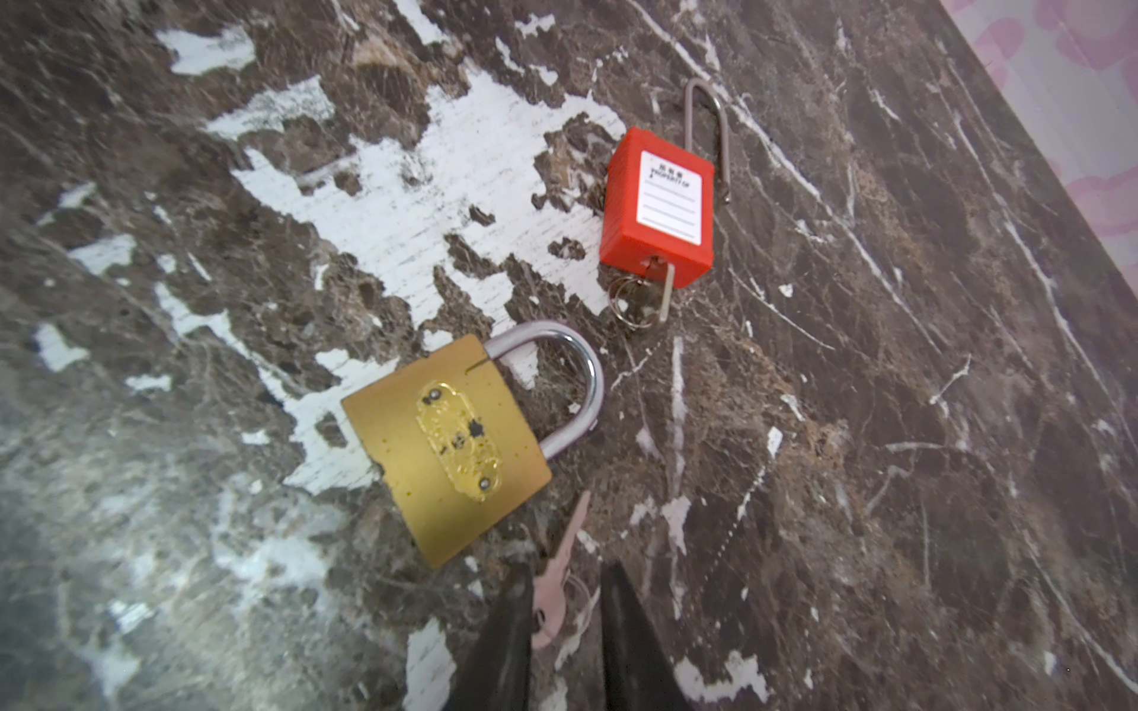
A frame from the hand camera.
(1) If the camera were pointing due south, would the brass padlock at [440, 425] be east or west of the red padlock at [661, 181]?
Solution: east
(2) Starting at the brass padlock at [440, 425] and applying the offset to the red padlock at [661, 181] twice, on which side of the red padlock at [661, 181] do you land, left or right?
Solution: right
